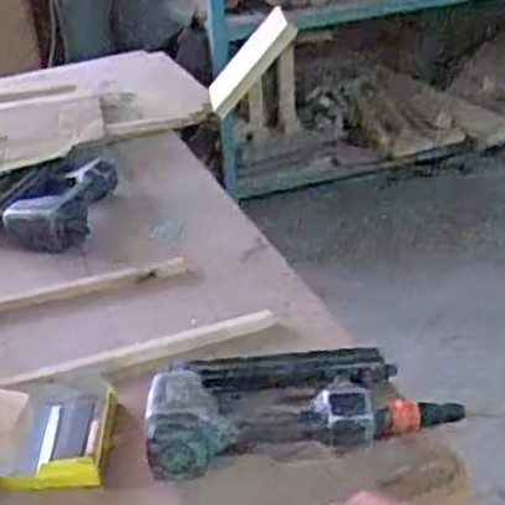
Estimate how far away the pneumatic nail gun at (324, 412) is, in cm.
79.1
